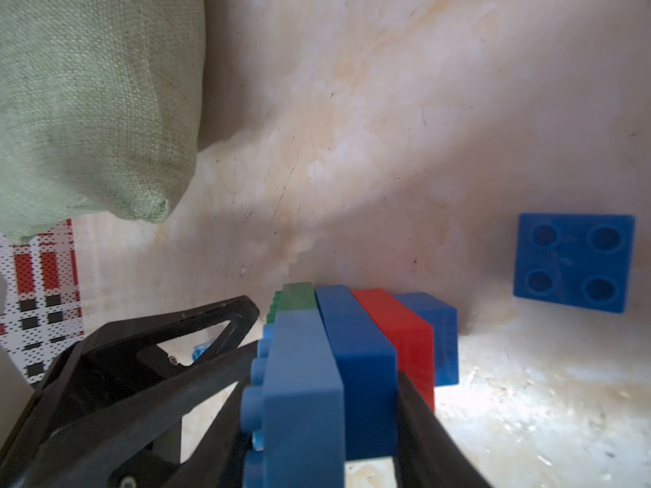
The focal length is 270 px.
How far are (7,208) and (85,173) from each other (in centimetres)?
26.7

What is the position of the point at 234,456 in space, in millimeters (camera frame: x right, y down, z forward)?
(-23, 50, 69)

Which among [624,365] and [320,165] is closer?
[624,365]

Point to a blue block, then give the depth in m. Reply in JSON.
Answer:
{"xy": [360, 351], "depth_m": 0.083}

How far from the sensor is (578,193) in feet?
0.373

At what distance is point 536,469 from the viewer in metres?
0.128

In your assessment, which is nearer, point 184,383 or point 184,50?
point 184,383

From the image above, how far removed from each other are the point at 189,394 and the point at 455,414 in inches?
5.20

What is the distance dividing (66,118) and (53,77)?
0.76 inches

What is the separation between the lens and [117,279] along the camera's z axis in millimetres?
406

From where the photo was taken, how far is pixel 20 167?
180mm

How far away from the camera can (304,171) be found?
0.628 ft

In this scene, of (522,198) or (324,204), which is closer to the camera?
(522,198)

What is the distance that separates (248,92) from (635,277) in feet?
0.807

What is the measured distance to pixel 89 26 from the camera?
0.405 ft

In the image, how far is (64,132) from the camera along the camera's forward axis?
0.132 metres

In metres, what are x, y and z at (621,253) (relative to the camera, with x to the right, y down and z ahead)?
(0.101, 0.003, 0.094)

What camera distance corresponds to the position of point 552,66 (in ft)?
0.378
